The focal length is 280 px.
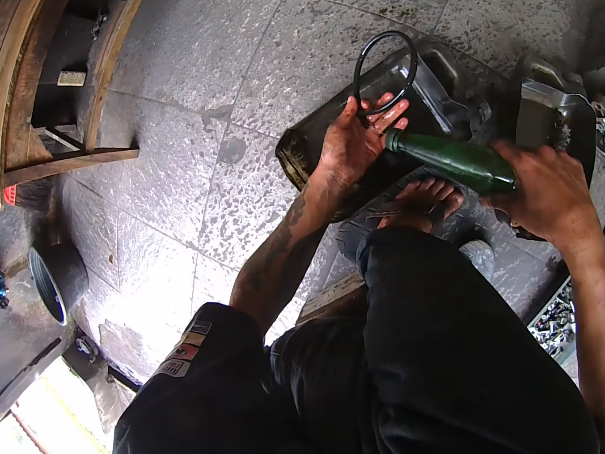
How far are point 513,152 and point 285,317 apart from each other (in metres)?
0.56

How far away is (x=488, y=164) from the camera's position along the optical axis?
22.4 cm

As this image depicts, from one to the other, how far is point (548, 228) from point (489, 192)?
81mm

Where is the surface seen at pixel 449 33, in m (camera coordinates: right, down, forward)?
(0.254, -0.370, 0.365)

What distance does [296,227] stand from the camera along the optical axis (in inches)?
13.98

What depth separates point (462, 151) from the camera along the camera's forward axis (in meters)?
0.24

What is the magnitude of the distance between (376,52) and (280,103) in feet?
0.65

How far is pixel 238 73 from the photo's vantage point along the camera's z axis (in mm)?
477

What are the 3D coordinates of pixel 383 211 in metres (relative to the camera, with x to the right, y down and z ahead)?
(0.138, -0.027, 0.458)

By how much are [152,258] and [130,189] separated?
0.19 metres

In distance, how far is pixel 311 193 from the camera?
0.36m

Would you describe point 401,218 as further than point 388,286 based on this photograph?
Yes

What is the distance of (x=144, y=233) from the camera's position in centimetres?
63.9

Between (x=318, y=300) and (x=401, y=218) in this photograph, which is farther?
(x=318, y=300)

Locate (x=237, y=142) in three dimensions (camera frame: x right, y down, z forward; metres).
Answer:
(-0.133, -0.165, 0.520)

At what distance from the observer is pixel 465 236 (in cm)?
47.2

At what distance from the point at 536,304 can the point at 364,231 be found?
0.47 meters

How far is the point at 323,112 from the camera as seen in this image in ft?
1.48

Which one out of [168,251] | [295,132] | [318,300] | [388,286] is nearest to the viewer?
[388,286]

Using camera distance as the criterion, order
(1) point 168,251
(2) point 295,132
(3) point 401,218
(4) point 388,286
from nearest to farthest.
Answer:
(4) point 388,286, (3) point 401,218, (2) point 295,132, (1) point 168,251

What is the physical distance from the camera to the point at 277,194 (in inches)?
20.90

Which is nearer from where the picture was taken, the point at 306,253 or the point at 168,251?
the point at 306,253

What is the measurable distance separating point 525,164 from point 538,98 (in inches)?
13.66
